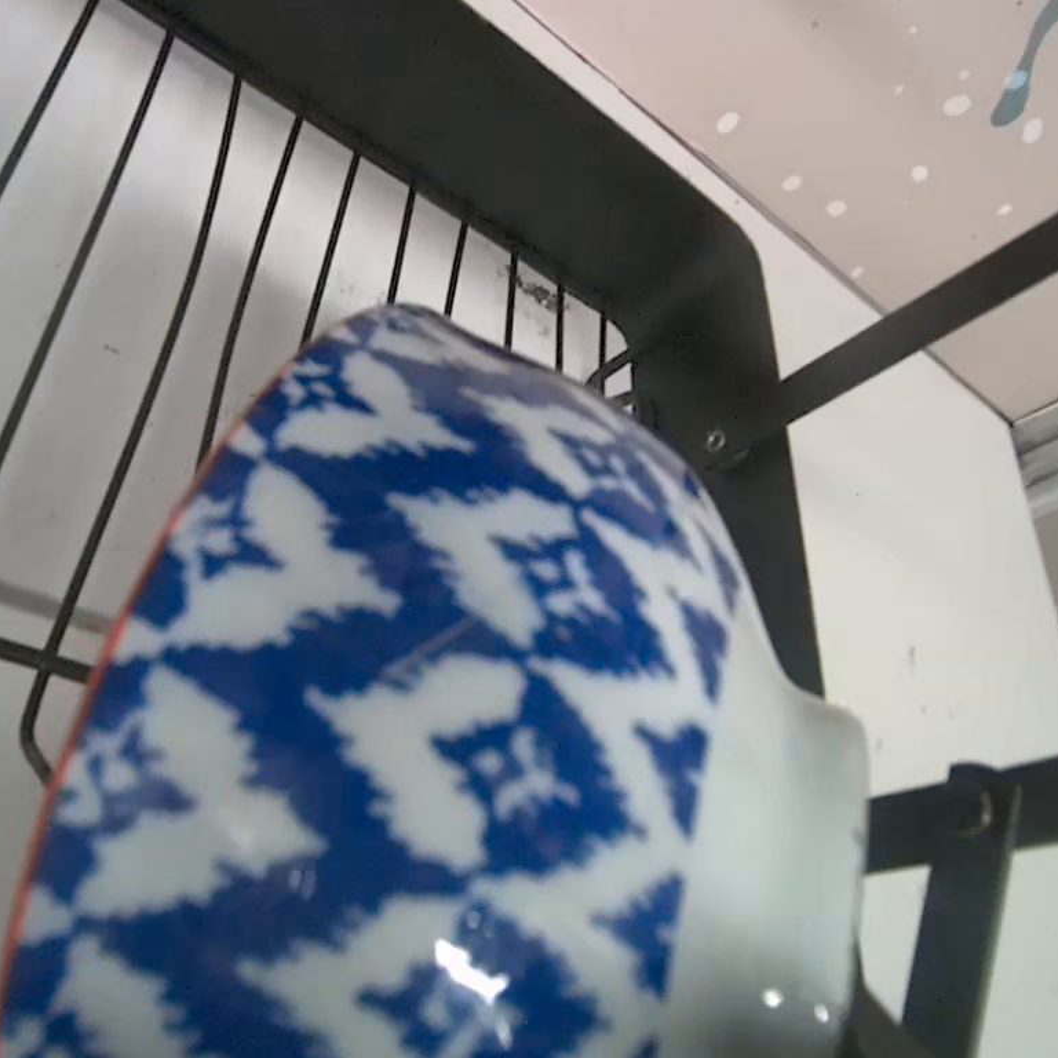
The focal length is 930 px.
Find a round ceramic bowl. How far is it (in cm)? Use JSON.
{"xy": [427, 982], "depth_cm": 6.0}
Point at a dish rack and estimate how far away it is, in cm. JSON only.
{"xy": [24, 58], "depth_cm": 20.7}
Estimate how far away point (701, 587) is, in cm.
8.3
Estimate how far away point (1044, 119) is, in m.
0.44
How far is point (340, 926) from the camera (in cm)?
6.0
